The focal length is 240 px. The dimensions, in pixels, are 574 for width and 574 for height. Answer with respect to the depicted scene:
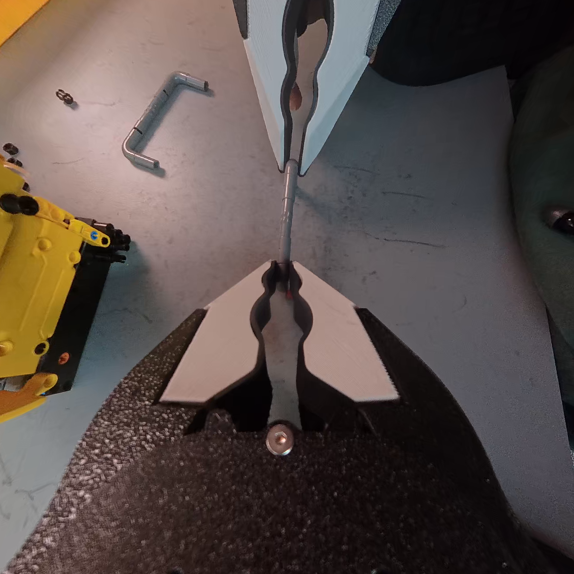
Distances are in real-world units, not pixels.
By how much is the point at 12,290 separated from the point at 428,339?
0.220 metres

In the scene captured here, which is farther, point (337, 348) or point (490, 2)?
point (490, 2)

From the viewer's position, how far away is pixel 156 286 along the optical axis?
16.4 cm

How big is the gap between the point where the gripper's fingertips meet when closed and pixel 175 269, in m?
0.079

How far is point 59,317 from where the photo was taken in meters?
0.135

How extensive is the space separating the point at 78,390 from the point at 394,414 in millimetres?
184

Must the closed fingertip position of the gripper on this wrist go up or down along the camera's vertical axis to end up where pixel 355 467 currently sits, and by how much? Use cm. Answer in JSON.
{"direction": "down", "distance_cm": 5.0}

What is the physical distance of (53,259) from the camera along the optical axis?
0.119 metres

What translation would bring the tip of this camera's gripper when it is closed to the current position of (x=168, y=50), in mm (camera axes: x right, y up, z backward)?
(-101, 188, -53)

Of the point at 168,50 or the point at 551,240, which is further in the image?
the point at 168,50

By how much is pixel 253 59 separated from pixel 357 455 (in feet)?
0.574

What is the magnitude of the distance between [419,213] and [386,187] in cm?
3.1

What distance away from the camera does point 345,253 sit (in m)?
0.170

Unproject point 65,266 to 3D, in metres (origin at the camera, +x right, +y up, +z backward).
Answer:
(-0.116, 0.011, -0.126)

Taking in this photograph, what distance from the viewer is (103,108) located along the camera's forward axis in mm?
194

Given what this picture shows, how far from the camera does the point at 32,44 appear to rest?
8.12 inches

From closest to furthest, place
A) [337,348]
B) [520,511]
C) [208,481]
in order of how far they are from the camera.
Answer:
[208,481], [337,348], [520,511]

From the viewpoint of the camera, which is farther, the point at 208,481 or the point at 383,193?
the point at 383,193

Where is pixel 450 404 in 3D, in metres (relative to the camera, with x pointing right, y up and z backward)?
(0.043, -0.031, -0.063)

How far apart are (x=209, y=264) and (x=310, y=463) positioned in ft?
0.467

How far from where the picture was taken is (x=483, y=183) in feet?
0.592

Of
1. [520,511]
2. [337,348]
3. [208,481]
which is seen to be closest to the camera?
[208,481]

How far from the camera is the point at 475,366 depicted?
0.154 meters

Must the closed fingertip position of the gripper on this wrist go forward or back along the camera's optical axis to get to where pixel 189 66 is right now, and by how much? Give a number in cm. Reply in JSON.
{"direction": "forward", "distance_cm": 5.0}

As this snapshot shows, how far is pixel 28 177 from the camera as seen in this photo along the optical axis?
0.594 feet

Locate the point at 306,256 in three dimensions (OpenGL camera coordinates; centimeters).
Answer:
(1.4, 2.1, -16.9)

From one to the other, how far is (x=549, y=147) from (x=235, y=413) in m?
0.243
